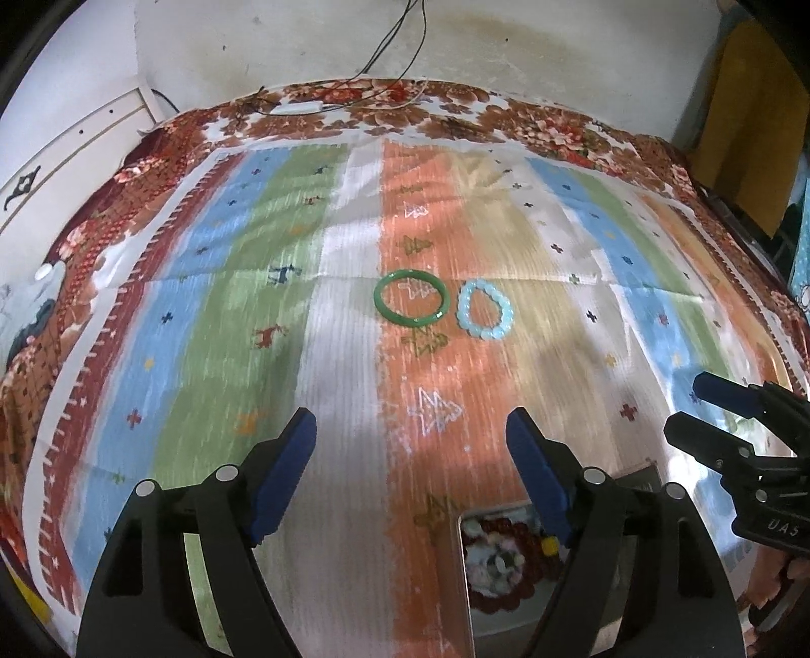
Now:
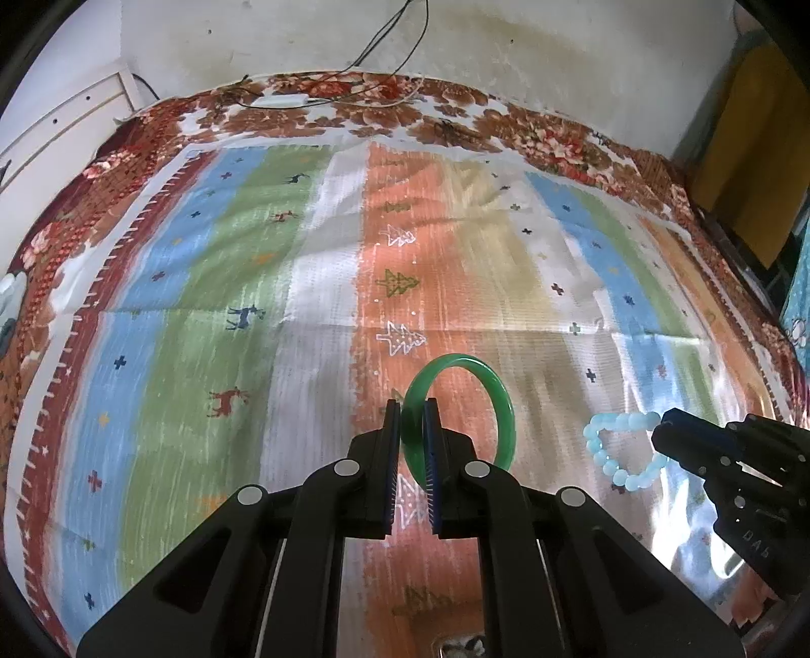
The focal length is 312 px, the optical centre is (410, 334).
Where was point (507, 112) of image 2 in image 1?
[507, 106]
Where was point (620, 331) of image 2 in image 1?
[619, 283]
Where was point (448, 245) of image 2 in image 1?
[457, 216]
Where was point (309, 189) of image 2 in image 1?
[333, 177]
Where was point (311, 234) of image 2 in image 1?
[338, 212]
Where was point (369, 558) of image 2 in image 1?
[392, 462]
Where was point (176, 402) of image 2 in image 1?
[221, 340]
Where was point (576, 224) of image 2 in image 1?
[574, 199]
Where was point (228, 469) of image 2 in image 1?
[267, 388]
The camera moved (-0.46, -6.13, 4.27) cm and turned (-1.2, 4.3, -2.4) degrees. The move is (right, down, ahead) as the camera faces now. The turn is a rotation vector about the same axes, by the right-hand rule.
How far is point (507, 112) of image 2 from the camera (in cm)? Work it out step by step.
Same point in image 1: (507, 106)
Lens distortion: too large to triangulate
Estimated depth ≈ 67.2 cm
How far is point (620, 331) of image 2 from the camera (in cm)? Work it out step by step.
Same point in image 1: (619, 283)
Lens distortion: too large to triangulate
Estimated depth ≈ 32.4 cm
